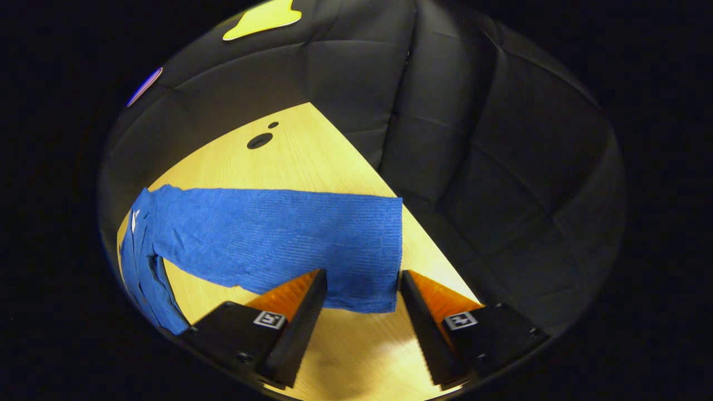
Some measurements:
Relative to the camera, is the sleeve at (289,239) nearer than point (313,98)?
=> yes
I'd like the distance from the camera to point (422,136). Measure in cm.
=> Maybe 48.3 centimeters.
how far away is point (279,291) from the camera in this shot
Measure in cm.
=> Roughly 9.5 centimeters from the viewpoint.
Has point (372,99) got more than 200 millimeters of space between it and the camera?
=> yes
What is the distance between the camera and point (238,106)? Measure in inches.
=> Looks like 10.9 inches.
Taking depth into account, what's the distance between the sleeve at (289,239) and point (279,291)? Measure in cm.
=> It's about 6.9 centimeters.
